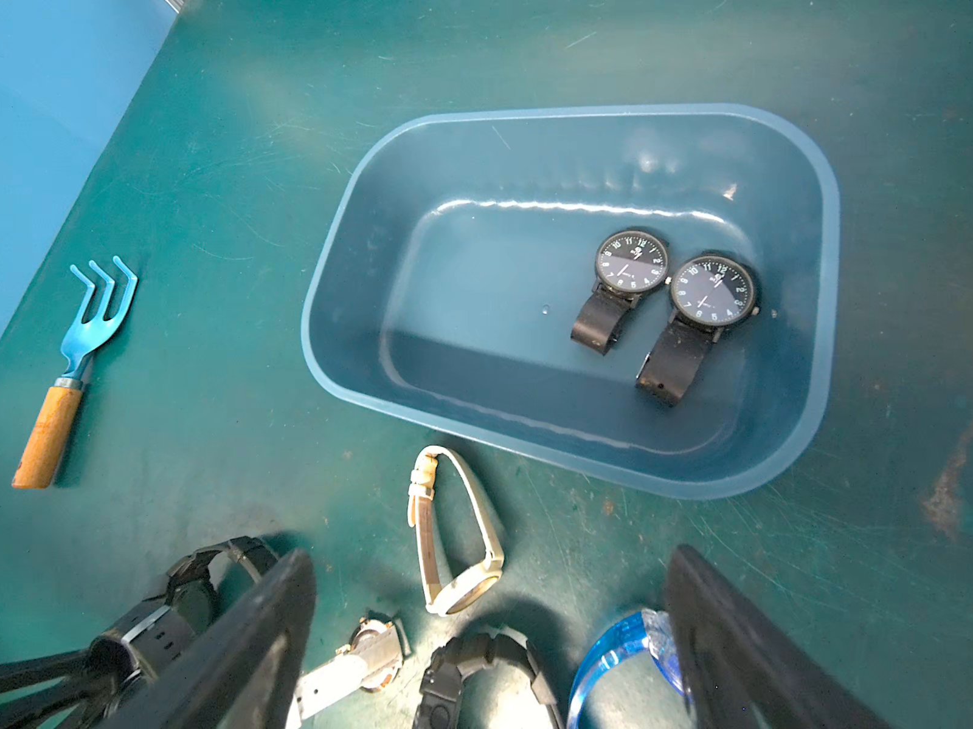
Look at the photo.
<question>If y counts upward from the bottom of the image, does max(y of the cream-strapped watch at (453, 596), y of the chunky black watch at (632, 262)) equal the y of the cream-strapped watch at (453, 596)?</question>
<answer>No</answer>
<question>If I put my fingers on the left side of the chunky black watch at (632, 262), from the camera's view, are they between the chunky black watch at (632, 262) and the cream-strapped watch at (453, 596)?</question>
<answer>Yes</answer>
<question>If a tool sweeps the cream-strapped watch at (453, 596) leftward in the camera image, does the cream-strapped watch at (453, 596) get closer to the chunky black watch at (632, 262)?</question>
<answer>No</answer>
